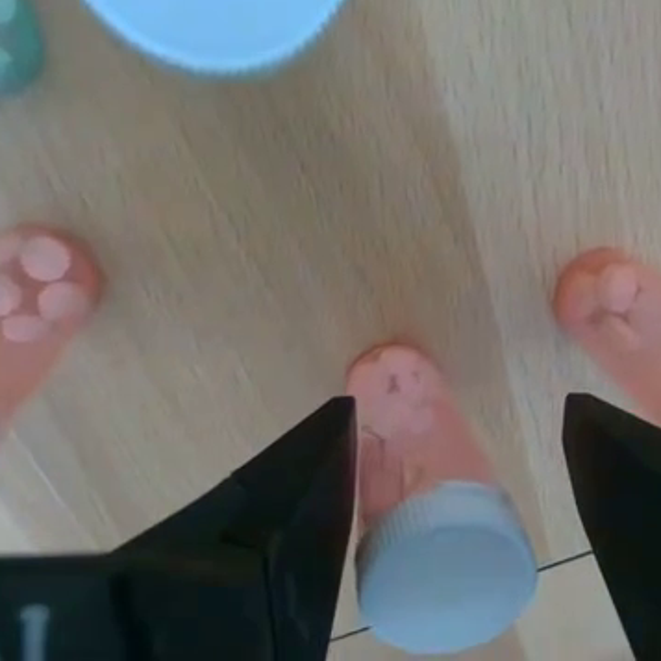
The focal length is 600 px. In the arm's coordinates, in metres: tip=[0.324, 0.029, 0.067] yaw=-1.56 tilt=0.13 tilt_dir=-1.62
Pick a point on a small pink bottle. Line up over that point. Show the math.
Small pink bottle: pixel (445, 552)
Spot straight below the gripper: (460, 429)
Offset right in the picture ≈ -0.009 m
Offset up in the picture ≈ -0.001 m
Picture right, in the arm's axes = (cos(yaw), sin(yaw)) = (cos(-1.56), sin(-1.56)) = (0.011, -1.000)
Picture up, in the arm's axes = (-sin(yaw), cos(yaw)) = (1.000, 0.011)
Move = offset right · picture right + offset up · picture up = -0.009 · (0.011, -1.000) + (-0.001) · (1.000, 0.011) = (-0.001, 0.009) m
Goal = tip + move = (0.324, 0.029) + (-0.001, 0.009) = (0.323, 0.038) m
Length of the move = √((-0.001)² + 0.009²) = 0.009 m
Lined up before moving (within 0.02 m)? 0.009 < 0.02, so yes
